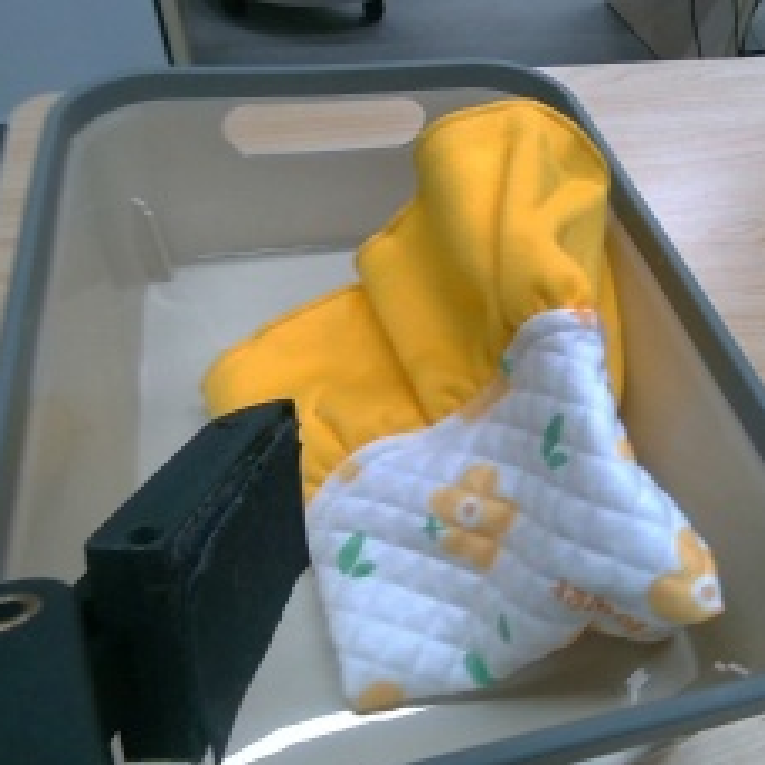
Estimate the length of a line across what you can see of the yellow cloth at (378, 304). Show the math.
True size ≈ 14.2 cm
Opposite edges: (224, 355), (607, 230)
Size in pixels = sqrt((607 - 224)^2 + (355 - 230)^2) = 403 px
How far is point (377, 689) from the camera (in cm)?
20.9
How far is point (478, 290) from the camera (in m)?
0.216
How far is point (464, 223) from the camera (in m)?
0.219
